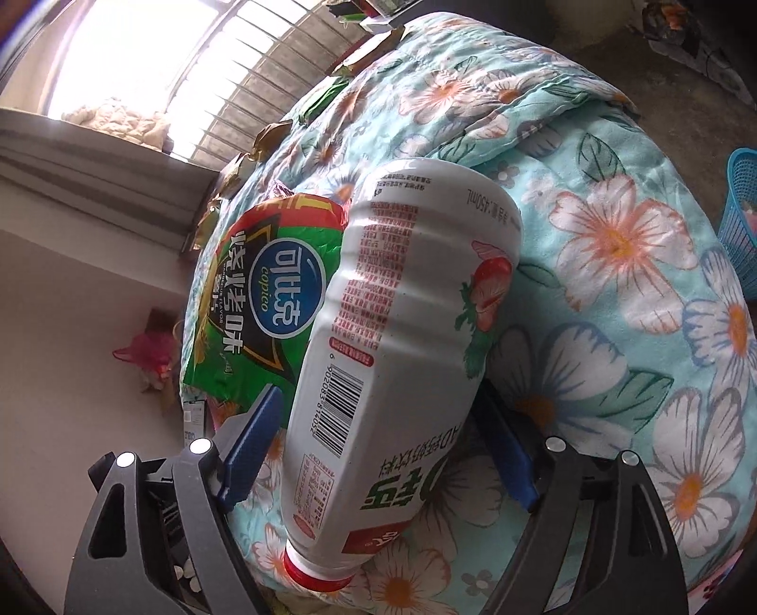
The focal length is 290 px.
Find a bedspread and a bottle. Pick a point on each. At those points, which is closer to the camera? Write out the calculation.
Bedspread: pixel (514, 118), depth ≈ 10.8 cm
Bottle: pixel (403, 334), depth ≈ 7.5 cm
Compare the depths: 7.5 < 10.8
Closer to the camera: bottle
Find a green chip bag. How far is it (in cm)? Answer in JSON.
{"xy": [274, 263], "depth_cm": 15.9}
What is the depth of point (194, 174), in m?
1.06
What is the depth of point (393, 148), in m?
0.16
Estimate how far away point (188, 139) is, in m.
1.62
